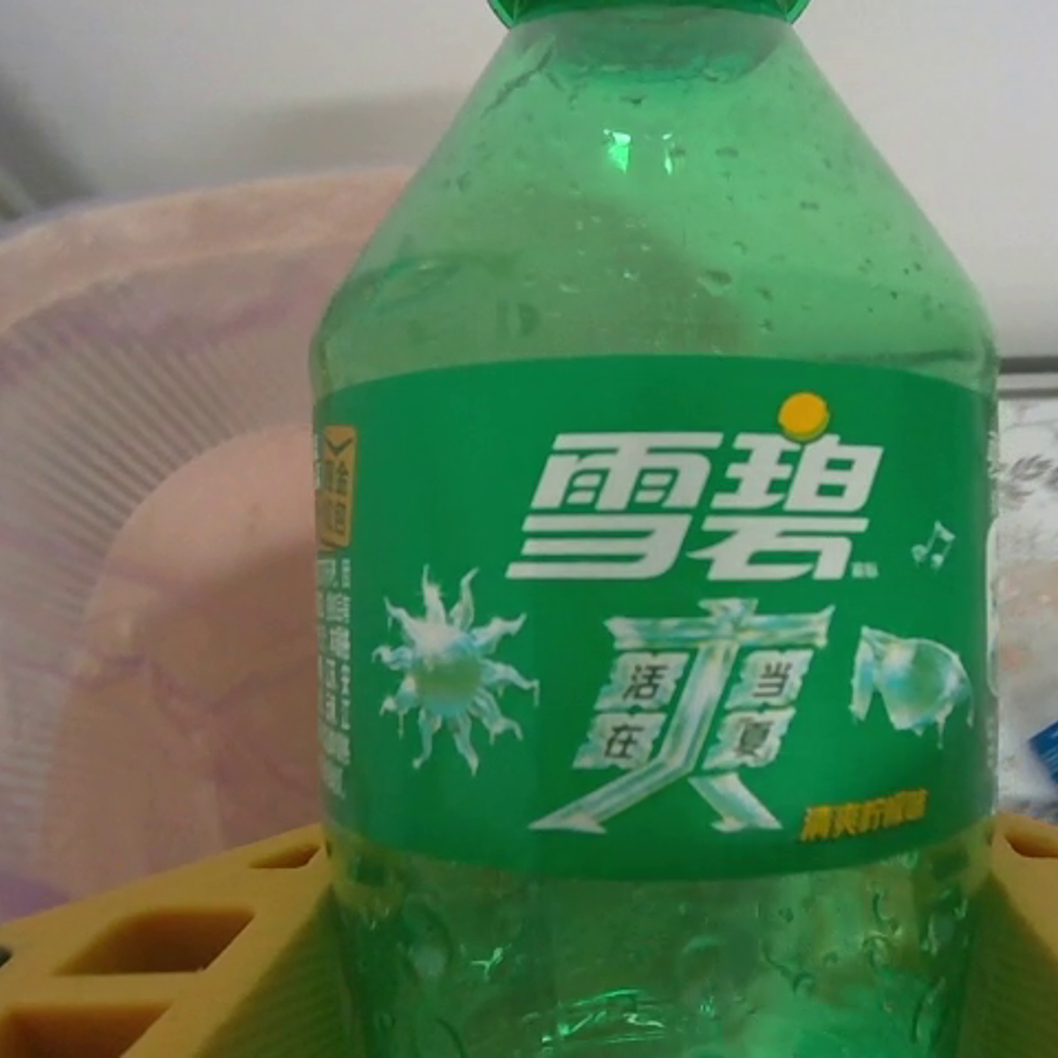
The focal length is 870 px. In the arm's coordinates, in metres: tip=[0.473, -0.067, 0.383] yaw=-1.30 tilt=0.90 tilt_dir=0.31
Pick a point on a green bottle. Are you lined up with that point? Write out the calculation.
Green bottle: at (653, 620)
Spot straight below the gripper: (660, 852)
Gap right in the picture ≈ 0.003 m
Gap up in the picture ≈ 0.011 m
Picture right, in the arm's axes = (cos(yaw), sin(yaw)) = (cos(-1.30), sin(-1.30)) = (0.267, -0.964)
Picture up, in the arm's axes = (-sin(yaw), cos(yaw)) = (0.964, 0.267)
Move = gap right × picture right + gap up × picture up = 0.003 × (0.267, -0.964) + 0.011 × (0.964, 0.267) = (0.011, 0.000) m
Target = tip + move = (0.473, -0.067) + (0.011, 0.000) = (0.484, -0.067) m
Distance to move = √(0.011² + 0.000²) = 0.011 m
Lined up (within 0.02 m)? 0.011 < 0.02, so yes
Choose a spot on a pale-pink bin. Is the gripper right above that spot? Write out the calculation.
Pale-pink bin: at (126, 574)
Spot straight below the gripper: (660, 852)
Gap right in the picture ≈ -0.186 m
Gap up in the picture ≈ 0.104 m
Picture right, in the arm's axes = (cos(yaw), sin(yaw)) = (cos(-1.30), sin(-1.30)) = (0.267, -0.964)
Picture up, in the arm's axes = (-sin(yaw), cos(yaw)) = (0.964, 0.267)
Move = gap right × picture right + gap up × picture up = -0.186 × (0.267, -0.964) + 0.104 × (0.964, 0.267) = (0.051, 0.207) m
Target = tip + move = (0.473, -0.067) + (0.051, 0.207) = (0.524, 0.140) m
Distance to move = √(0.051² + 0.207²) = 0.213 m
Lined up (within 0.02 m)? 0.213 ≥ 0.02, so no
